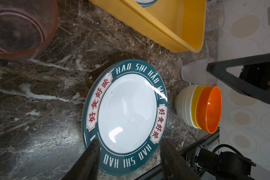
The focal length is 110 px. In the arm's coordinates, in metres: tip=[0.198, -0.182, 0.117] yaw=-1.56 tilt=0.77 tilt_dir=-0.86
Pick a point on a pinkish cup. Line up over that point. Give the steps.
Pinkish cup: pixel (11, 26)
Spot straight below the gripper: (93, 120)
Error right in the picture: about -0.091 m
Error up in the picture: about 0.115 m
Picture right, in the arm's axes = (cos(yaw), sin(yaw)) = (cos(-1.56), sin(-1.56)) = (0.011, -1.000)
Picture up, in the arm's axes = (-sin(yaw), cos(yaw)) = (1.000, 0.011)
Move = error right * picture right + error up * picture up = -0.091 * (0.011, -1.000) + 0.115 * (1.000, 0.011) = (0.114, 0.092) m
New position = tip + move = (0.198, -0.182) + (0.114, 0.092) = (0.312, -0.090) m
Distance to move = sqrt(0.114^2 + 0.092^2) = 0.146 m
Lined up to begin with (within 0.02 m)? 0.146 >= 0.02, so no
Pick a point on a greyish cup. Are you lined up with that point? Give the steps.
Greyish cup: pixel (197, 74)
Spot straight below the gripper: (93, 120)
Error right in the picture: about 0.293 m
Error up in the picture: about 0.078 m
Picture right, in the arm's axes = (cos(yaw), sin(yaw)) = (cos(-1.56), sin(-1.56)) = (0.011, -1.000)
Picture up, in the arm's axes = (-sin(yaw), cos(yaw)) = (1.000, 0.011)
Move = error right * picture right + error up * picture up = 0.293 * (0.011, -1.000) + 0.078 * (1.000, 0.011) = (0.081, -0.292) m
New position = tip + move = (0.198, -0.182) + (0.081, -0.292) = (0.279, -0.474) m
Distance to move = sqrt(0.081^2 + (-0.292)^2) = 0.303 m
Lined up (within 0.02 m)? 0.303 >= 0.02, so no
